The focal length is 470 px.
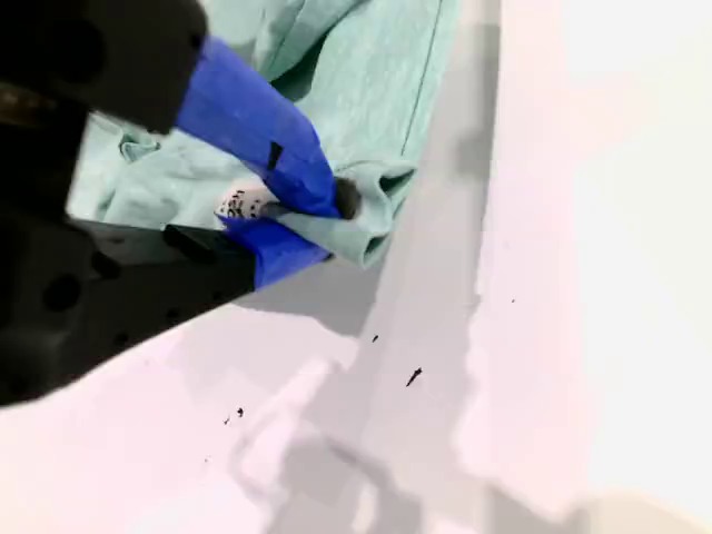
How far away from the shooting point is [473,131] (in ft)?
0.496

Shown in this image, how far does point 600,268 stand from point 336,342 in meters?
0.089

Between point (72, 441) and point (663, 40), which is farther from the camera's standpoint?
point (72, 441)

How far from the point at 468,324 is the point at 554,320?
0.080 feet

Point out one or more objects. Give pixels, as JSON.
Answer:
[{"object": "t-shirt", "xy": [356, 67]}]

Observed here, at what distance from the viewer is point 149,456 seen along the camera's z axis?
0.212 meters

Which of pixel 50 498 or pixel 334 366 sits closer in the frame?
pixel 334 366

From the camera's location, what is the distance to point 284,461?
6.84 inches

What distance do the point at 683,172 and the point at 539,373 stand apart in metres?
0.067

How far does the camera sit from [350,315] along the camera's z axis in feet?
0.547

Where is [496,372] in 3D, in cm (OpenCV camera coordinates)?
(3.3, 3.6, 13.7)

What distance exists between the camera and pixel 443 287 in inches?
5.88

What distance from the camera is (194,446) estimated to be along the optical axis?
19.9 cm

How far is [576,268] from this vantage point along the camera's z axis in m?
0.130

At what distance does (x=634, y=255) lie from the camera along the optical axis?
124mm

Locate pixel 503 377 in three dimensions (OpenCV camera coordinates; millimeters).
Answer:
(35, 37, 136)

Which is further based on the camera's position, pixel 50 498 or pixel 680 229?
pixel 50 498

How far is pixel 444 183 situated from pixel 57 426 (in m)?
0.243
